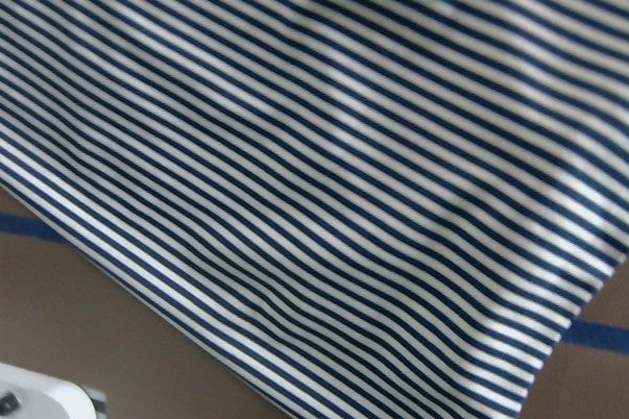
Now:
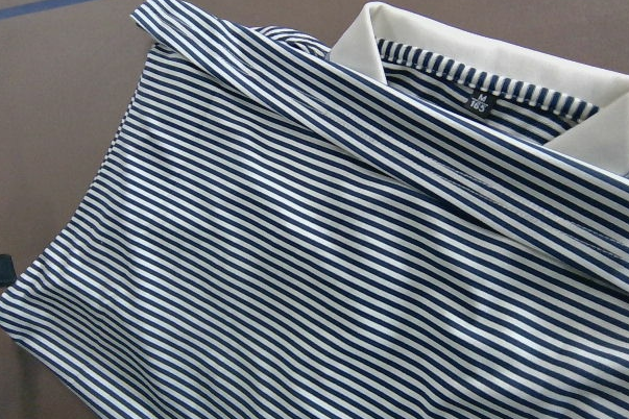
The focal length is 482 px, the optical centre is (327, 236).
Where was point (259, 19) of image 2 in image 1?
out of view
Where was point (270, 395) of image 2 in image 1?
[89, 24]
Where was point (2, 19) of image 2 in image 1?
out of view
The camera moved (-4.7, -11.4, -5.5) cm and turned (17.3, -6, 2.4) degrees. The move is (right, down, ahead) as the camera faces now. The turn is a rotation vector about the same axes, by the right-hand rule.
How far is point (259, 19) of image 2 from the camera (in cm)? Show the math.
Same point in image 1: out of view, so can't triangulate
Depth ~ 33.3 cm
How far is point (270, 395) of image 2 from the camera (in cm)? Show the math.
Same point in image 1: (89, 24)
Lens distortion: small
Without the rotation = (89, 24) rotated by (-17.3, 6, -2.4) degrees = (159, 195)
Parallax in y = 195 - 395 = -200 px
Pixels from centre = 195 - 236 = -41 px
Depth = (focal length * move down - pixels from centre * move ahead) / parallax = (482 * (-11.4) - (-41) * (-5.5)) / (-200) = (-5494.8 - 225.5) / (-200) = -5720.3 / (-200) = 28.6 cm
